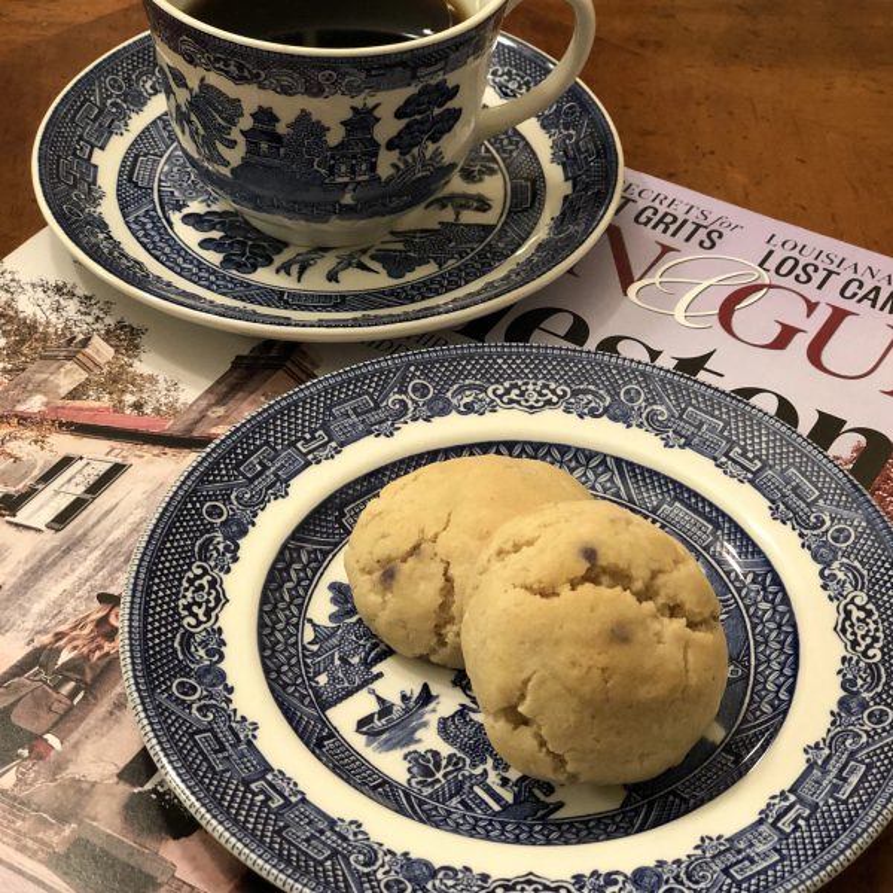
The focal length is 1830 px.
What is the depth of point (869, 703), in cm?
36.4
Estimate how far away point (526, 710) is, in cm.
34.6
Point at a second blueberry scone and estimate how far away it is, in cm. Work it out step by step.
Position in the image: (593, 646)
Opposite edges: (551, 506), (634, 780)
Size in pixels = √((634 − 551)² + (780 − 506)²) = 286 px
Real size ≈ 5.4 cm
Depth = focal length × real size ÷ size in pixels = 1830 × 5.4 ÷ 286 = 34.6 cm
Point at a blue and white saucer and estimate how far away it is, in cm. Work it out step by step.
Position in the image: (320, 290)
Opposite edges: (39, 201), (606, 223)
Size in pixels = √((606 − 39)² + (223 − 201)²) = 567 px
Real size ≈ 14.6 cm
Depth = focal length × real size ÷ size in pixels = 1830 × 14.6 ÷ 567 = 47.1 cm
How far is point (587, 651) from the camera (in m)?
0.343
